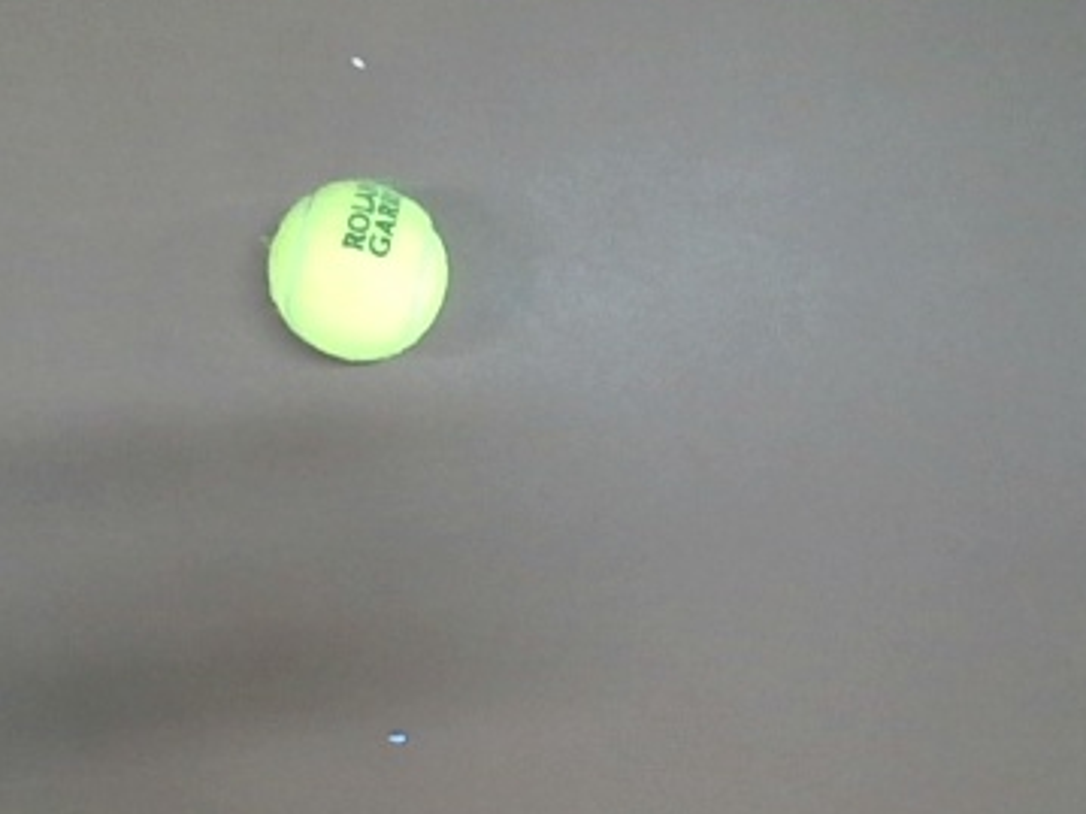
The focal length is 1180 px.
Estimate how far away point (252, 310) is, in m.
0.482
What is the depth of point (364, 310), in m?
0.433
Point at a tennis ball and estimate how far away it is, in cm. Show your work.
Pixel: (355, 255)
Endpoints: (358, 180), (358, 361)
Size in the image = 361 - 180 = 181 px
Real size ~ 6.7 cm
Distance from the camera = focal length * real size / size in the image = 1180 * 6.7 / 181 = 43.7 cm
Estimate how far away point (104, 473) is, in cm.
49.0
